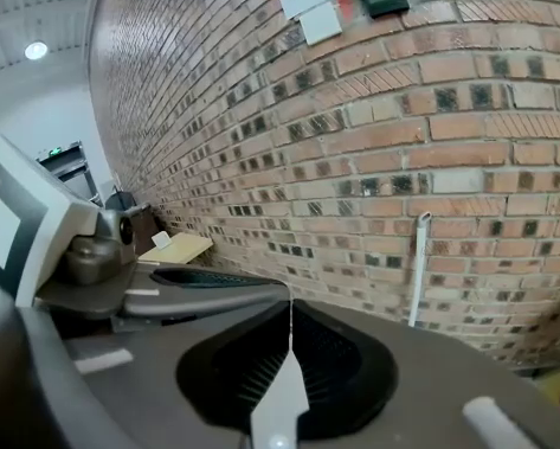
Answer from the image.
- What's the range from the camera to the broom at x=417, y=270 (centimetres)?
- 39.8 centimetres
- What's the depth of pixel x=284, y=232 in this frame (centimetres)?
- 69.9 centimetres
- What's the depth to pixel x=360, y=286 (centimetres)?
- 59.8 centimetres
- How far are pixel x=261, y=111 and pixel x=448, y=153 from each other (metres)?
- 0.517 metres
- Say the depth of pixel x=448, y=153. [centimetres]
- 26.9 centimetres
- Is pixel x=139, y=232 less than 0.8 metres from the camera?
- no
